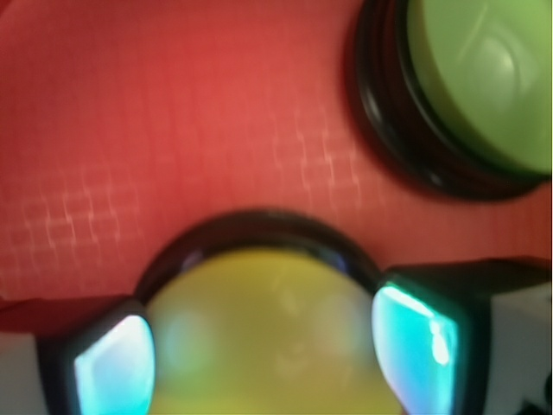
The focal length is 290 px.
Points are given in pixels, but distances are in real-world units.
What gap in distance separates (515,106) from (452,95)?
17mm

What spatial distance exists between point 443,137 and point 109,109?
100 millimetres

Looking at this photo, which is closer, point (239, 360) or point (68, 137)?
point (239, 360)

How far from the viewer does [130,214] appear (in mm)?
95

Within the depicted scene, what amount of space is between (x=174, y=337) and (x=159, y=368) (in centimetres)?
1.0

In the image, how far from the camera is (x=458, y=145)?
71 mm

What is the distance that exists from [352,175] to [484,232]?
0.175ft

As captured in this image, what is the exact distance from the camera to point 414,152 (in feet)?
0.261

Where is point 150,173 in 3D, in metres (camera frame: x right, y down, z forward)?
(-0.037, -0.013, 0.093)

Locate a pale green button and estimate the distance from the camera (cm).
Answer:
(484, 78), 6.0 cm

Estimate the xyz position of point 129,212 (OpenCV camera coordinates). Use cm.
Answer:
(-4.5, 0.0, 9.4)

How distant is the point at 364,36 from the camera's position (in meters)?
0.077

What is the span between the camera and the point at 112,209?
9.4 cm

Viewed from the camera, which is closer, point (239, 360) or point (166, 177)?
point (239, 360)

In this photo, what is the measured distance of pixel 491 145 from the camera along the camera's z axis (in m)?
0.064

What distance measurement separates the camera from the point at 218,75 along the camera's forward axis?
9.0 cm

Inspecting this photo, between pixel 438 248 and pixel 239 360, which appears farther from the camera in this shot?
pixel 438 248

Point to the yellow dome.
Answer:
[269, 338]

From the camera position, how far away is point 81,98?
9.0 centimetres
